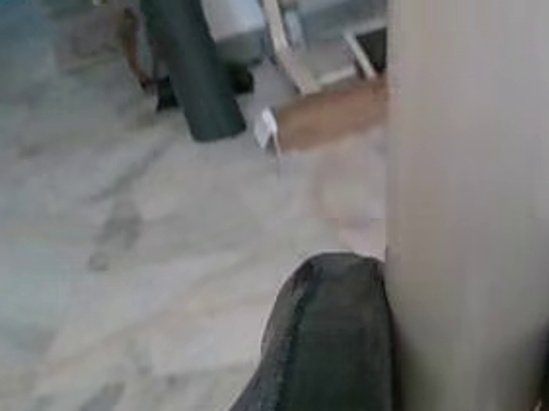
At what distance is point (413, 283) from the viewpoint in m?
0.08

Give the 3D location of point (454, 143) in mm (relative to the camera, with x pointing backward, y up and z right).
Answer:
(-69, 6, 16)

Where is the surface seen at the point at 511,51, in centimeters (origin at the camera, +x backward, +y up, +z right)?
(-6.4, 1.3, 1.9)

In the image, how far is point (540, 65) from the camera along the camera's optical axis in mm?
64

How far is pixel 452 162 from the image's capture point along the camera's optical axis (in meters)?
0.07

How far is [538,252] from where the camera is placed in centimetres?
7.5

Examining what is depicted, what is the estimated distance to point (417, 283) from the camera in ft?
0.26

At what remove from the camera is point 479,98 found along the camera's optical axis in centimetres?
6.6

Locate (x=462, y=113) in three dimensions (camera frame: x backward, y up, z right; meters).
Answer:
(-0.067, 0.008, 0.016)

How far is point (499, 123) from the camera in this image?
0.220ft

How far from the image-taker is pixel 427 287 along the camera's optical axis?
0.08 m

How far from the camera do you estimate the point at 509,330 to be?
3.15 inches
